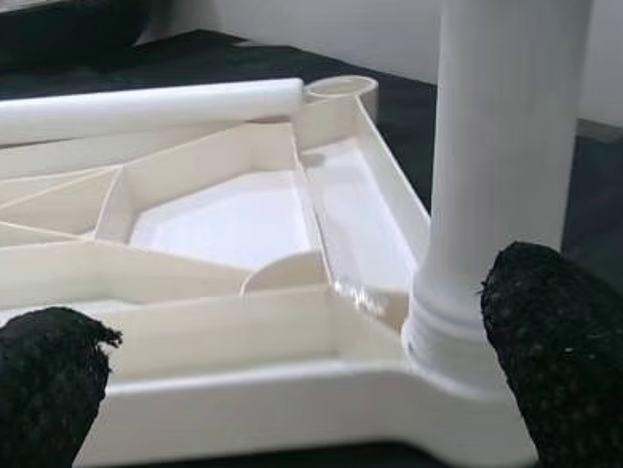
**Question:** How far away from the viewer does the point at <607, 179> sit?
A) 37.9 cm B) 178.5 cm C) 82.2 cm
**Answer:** A

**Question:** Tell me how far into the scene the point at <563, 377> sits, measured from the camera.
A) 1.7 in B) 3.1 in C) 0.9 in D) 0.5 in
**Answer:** B

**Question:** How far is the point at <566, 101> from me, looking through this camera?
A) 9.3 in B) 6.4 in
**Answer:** B

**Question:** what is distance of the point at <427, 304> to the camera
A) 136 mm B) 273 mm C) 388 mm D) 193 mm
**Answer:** D

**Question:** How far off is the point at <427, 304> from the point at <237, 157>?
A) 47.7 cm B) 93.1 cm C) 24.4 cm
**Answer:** C

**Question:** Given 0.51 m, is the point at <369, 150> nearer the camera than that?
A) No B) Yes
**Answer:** B

